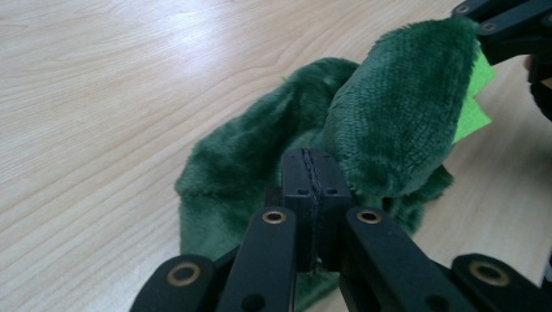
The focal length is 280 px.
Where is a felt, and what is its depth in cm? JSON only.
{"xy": [369, 112], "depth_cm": 9.2}
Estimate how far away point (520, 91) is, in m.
0.29
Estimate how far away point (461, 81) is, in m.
0.11
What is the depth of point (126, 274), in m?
0.15
